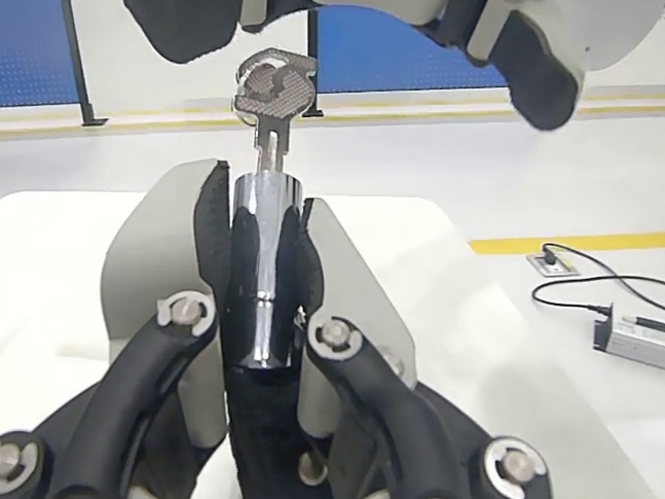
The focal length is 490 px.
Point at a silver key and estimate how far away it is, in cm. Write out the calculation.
Position in the image: (274, 81)
Opposite edges: (234, 105), (301, 113)
Size in pixels = √((301 − 234)² + (113 − 105)²) = 67 px
True size ≈ 1.9 cm
Distance from the camera = focal length × true size ÷ size in pixels = 490 × 1.9 ÷ 67 = 13.9 cm
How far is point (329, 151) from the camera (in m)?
2.56
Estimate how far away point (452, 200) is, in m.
1.99
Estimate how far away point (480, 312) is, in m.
0.45
